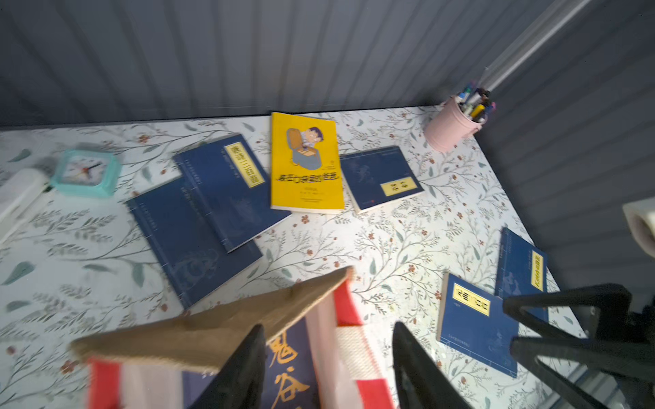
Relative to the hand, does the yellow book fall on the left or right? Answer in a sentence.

With respect to the fingers, the yellow book is located on the left.

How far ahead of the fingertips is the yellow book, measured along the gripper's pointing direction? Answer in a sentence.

The along-axis distance from the fingertips to the yellow book works out to 38.1 centimetres.

